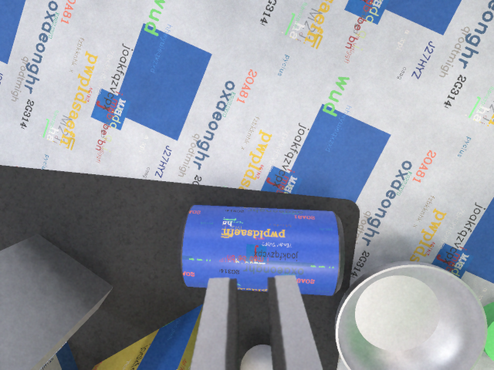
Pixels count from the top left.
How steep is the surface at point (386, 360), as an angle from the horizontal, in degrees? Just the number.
35

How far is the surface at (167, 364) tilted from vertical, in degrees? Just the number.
0

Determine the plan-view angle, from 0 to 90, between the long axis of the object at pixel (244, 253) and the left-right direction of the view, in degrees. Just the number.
2

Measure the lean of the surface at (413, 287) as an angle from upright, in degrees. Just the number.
90

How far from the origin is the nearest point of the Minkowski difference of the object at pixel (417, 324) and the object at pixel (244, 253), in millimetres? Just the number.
14

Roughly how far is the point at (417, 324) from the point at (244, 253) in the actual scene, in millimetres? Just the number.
186

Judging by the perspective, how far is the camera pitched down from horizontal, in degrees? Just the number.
79

